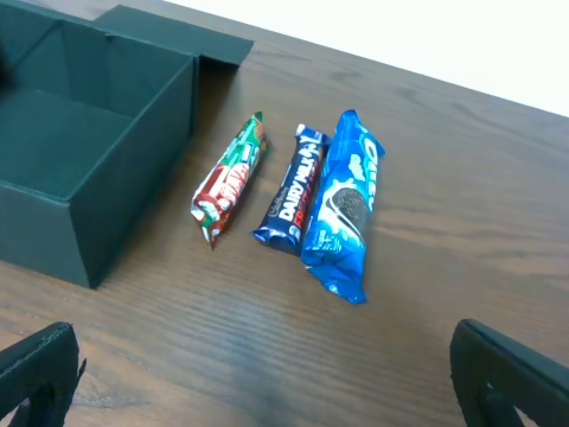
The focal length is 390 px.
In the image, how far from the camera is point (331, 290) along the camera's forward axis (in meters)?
0.274

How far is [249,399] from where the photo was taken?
214mm

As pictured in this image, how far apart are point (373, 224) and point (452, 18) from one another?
0.360m

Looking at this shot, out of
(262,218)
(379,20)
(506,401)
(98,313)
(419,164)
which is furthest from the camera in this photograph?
(379,20)

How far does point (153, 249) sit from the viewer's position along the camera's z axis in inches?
10.44

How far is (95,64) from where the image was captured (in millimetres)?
324

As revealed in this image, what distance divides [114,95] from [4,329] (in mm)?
221

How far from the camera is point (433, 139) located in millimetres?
453

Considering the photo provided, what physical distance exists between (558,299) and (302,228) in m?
0.217

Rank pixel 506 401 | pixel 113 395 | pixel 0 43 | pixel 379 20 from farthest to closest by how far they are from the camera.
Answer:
pixel 379 20 > pixel 0 43 > pixel 113 395 > pixel 506 401

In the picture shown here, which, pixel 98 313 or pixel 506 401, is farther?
pixel 98 313

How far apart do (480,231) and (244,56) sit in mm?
341

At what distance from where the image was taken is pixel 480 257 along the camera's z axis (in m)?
0.337

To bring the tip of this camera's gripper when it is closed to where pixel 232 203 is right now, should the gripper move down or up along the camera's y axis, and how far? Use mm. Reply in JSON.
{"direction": "up", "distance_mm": 42}

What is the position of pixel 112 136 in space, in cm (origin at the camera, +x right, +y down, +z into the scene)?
(-15.3, -6.8, 33.0)

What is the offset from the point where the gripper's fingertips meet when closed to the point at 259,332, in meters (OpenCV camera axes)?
(-0.010, 0.041, 0.148)

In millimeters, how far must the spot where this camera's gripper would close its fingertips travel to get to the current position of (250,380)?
142

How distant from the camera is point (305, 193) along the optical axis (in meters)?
0.306

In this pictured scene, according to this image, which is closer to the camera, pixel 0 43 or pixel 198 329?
pixel 198 329

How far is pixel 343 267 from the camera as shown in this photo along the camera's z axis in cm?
25.7

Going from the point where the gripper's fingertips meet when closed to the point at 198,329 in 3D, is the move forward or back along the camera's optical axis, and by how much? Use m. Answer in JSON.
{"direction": "forward", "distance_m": 0.140}

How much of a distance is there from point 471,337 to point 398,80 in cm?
51.6

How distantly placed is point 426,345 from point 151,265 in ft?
0.636

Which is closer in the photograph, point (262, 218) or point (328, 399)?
point (328, 399)

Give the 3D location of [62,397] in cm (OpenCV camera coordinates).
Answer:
(-5.3, 4.4, 8.7)

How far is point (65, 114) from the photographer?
0.337 m

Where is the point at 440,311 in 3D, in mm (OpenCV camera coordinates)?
(113, 71, 288)
